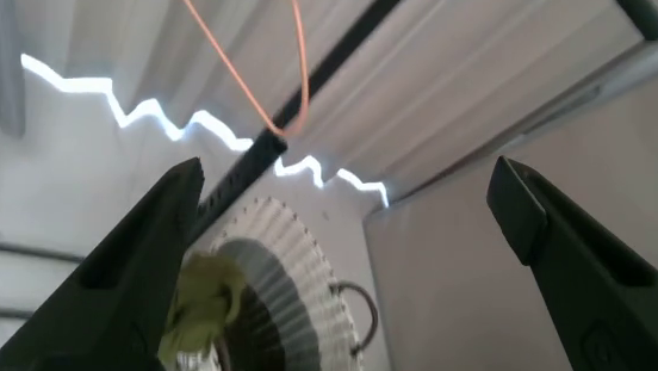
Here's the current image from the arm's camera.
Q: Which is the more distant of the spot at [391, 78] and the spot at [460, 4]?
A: spot at [391, 78]
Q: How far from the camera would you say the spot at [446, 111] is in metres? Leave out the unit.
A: 1.366
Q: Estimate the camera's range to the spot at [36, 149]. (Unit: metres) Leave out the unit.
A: 0.989
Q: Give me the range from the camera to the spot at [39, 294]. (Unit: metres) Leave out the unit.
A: 0.874
